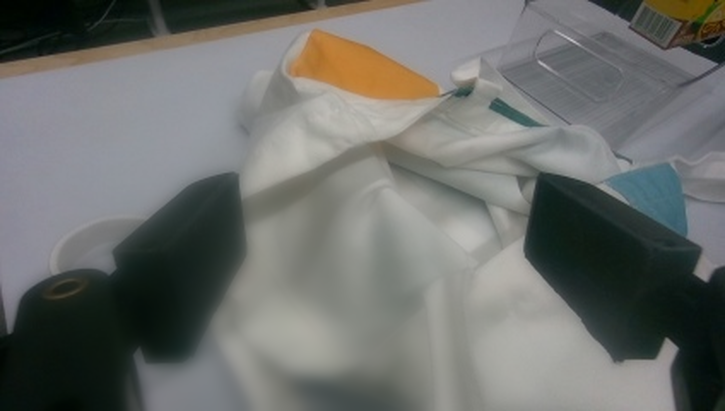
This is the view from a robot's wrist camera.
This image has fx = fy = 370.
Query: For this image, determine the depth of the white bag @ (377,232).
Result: 19.3 centimeters
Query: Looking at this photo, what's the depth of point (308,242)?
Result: 21.2 centimeters
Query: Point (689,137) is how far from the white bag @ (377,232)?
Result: 39.4 centimeters
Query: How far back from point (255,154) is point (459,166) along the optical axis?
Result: 7.8 centimeters
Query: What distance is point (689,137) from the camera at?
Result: 38.2 centimeters
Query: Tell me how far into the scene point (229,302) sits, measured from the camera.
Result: 19.9 centimeters
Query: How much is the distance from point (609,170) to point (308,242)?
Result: 20.9 centimeters
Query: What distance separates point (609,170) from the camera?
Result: 25.2 centimeters
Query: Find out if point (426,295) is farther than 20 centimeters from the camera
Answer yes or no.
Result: no
